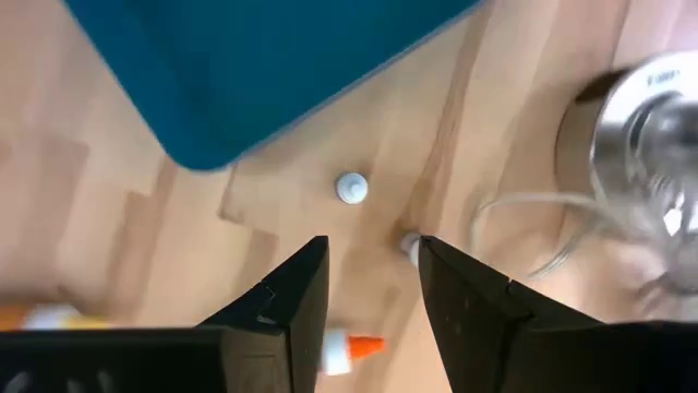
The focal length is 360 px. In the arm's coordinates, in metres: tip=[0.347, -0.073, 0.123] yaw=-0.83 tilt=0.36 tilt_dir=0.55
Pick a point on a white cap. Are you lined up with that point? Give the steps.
White cap: pixel (352, 185)
Where the gripper would land: (348, 222)
Offset right in the image: about 0.001 m
Offset up in the image: about 0.025 m
Image right, in the arm's axes = (cos(yaw), sin(yaw)) = (cos(-0.83), sin(-0.83)) = (0.675, -0.738)
Image up, in the arm's axes = (-sin(yaw), cos(yaw)) = (0.738, 0.675)
Move = offset right * image right + offset up * image up = 0.001 * (0.675, -0.738) + 0.025 * (0.738, 0.675) = (0.019, 0.016) m
Goal = tip + move = (0.347, -0.073) + (0.019, 0.016) = (0.366, -0.057) m
Length of the move = sqrt(0.019^2 + 0.016^2) = 0.025 m
Lined up (within 0.02 m)? 0.025 >= 0.02, so no
